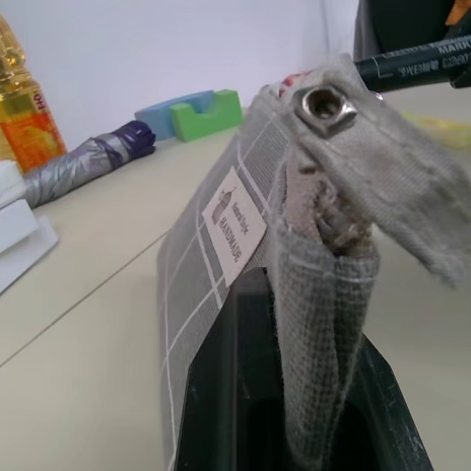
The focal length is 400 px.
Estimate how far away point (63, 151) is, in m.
0.574
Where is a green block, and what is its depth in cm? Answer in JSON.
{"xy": [223, 116], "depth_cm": 63.4}
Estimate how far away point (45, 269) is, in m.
0.339
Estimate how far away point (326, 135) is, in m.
0.062
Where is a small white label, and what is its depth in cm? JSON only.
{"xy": [234, 223], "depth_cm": 14.2}
